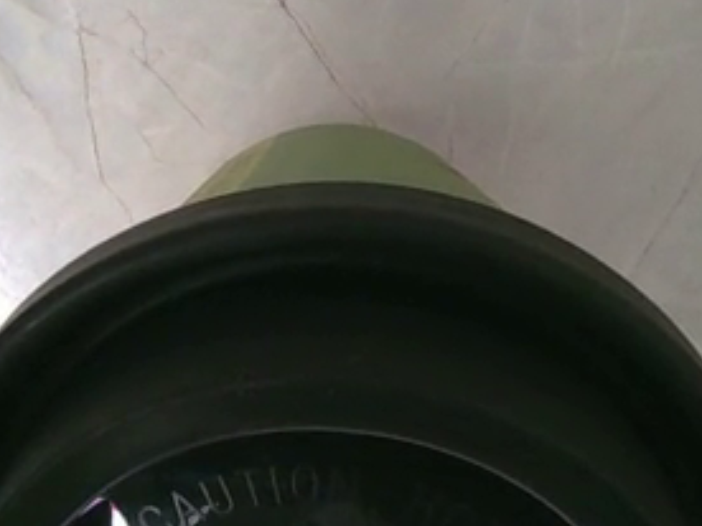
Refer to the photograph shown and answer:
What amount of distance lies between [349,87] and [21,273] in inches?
3.11

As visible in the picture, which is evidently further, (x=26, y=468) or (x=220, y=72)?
(x=220, y=72)

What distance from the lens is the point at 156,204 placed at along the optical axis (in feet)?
0.67

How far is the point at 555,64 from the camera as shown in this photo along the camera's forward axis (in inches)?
7.76

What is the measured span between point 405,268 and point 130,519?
3.2cm

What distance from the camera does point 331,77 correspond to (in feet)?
0.65

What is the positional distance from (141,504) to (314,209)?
3.0cm

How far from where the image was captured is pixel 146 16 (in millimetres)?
192

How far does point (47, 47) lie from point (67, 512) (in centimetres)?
13.2

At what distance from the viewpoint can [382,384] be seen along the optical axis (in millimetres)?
79

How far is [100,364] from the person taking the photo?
9.0 cm

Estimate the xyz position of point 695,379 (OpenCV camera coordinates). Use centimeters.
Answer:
(3.3, 1.1, 9.6)

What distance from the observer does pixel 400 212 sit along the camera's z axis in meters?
0.09

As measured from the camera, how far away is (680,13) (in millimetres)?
195

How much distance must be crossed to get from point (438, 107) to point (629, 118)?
1.49 inches

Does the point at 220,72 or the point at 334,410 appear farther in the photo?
the point at 220,72

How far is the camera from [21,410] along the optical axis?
0.310 feet

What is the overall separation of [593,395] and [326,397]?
2.7 cm

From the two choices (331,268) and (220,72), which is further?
(220,72)

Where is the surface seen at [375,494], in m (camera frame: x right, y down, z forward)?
(0.002, 0.019, 0.083)

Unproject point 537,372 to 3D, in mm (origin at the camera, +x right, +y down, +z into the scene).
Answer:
(16, 10, 87)
